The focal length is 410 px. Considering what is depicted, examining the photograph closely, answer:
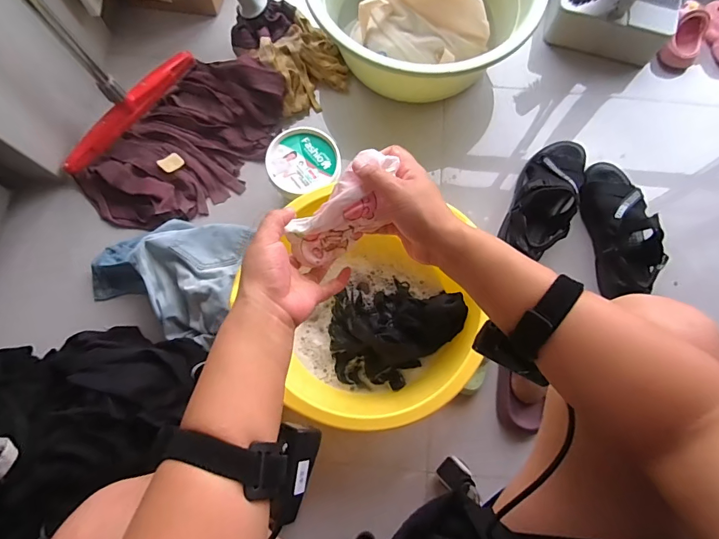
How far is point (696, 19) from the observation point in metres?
0.905

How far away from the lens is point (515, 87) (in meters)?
1.121

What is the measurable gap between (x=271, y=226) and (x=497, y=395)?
1.835ft

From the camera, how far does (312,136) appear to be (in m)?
0.755

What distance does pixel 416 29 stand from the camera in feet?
2.735

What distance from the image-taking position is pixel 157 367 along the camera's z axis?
2.155 ft

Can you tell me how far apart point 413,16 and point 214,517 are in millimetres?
890

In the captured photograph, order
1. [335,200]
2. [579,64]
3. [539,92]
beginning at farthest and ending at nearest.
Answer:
[539,92] > [579,64] > [335,200]

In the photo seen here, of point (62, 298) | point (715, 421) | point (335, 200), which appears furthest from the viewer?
point (62, 298)

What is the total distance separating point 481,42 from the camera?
843 millimetres

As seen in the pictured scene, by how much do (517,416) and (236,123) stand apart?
2.597 ft

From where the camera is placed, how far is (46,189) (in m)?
0.870

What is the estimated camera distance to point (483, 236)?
1.092 ft

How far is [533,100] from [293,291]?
3.559 ft

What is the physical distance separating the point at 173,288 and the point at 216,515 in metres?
0.554

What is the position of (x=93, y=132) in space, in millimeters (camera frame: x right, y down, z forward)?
(-539, -278, 854)

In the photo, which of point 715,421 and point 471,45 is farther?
point 471,45

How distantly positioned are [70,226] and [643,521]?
995 millimetres

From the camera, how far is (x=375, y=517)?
70.1 centimetres

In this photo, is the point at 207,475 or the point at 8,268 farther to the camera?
the point at 8,268

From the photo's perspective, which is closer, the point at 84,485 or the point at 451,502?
the point at 451,502

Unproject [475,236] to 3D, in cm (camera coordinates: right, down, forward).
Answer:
(9.4, -2.7, 33.3)

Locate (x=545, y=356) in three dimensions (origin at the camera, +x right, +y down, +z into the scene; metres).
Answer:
(0.145, 0.067, 0.316)
